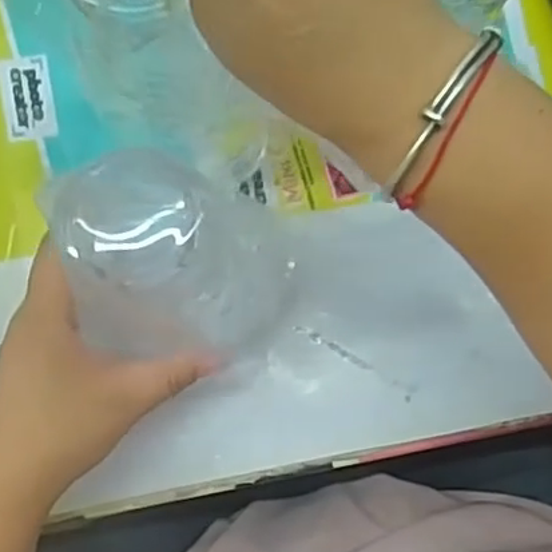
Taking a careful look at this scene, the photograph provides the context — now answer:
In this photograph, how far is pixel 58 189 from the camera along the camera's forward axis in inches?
16.31

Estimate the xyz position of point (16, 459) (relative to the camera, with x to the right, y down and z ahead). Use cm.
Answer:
(-11.3, 8.1, 34.1)

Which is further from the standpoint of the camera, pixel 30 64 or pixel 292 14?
pixel 30 64

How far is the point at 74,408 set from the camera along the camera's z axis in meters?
0.349

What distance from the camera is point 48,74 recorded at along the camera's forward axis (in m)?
0.469

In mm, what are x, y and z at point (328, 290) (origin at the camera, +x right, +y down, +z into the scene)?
(31, 9, 434)

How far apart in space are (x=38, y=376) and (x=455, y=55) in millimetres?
228

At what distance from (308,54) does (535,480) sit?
41.1 cm

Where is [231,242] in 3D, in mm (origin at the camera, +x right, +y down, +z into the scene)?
(-24, -18, 434)

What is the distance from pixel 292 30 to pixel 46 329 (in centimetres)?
19.2

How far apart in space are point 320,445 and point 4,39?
0.974ft

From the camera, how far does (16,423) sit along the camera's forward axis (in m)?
0.346

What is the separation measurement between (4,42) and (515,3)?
0.306 m

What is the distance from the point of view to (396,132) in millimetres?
240

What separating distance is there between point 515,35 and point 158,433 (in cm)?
32.3

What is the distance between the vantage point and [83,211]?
415mm

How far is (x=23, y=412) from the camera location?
13.65 inches

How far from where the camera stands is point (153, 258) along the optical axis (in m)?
0.424

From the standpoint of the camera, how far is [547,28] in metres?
0.460
